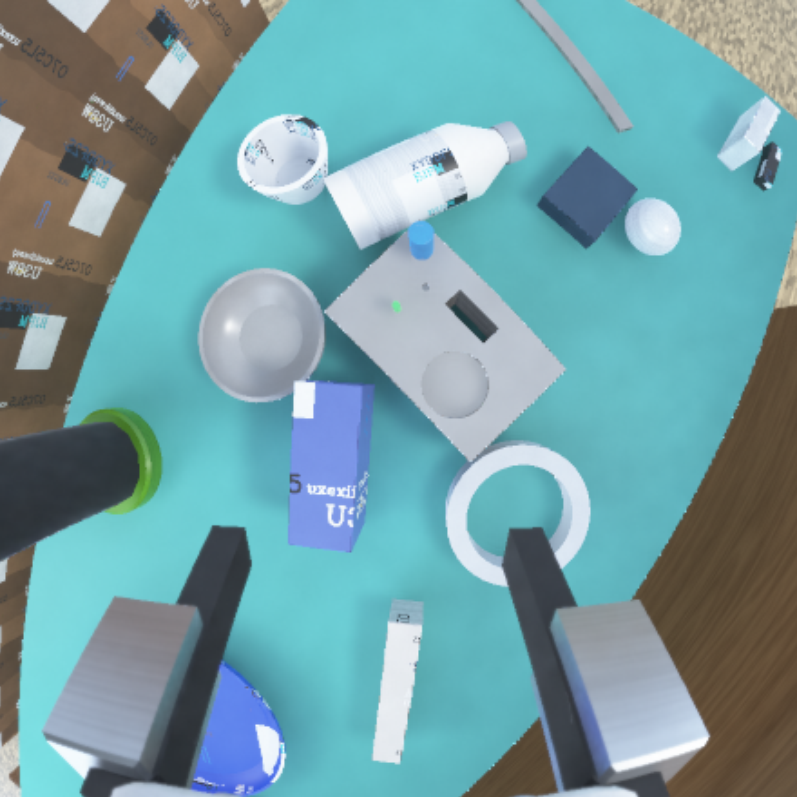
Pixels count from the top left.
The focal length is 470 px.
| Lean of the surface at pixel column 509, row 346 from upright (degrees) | 90 |
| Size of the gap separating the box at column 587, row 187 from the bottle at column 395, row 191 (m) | 0.03 |
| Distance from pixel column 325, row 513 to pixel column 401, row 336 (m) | 0.12 |
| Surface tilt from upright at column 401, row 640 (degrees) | 90 |
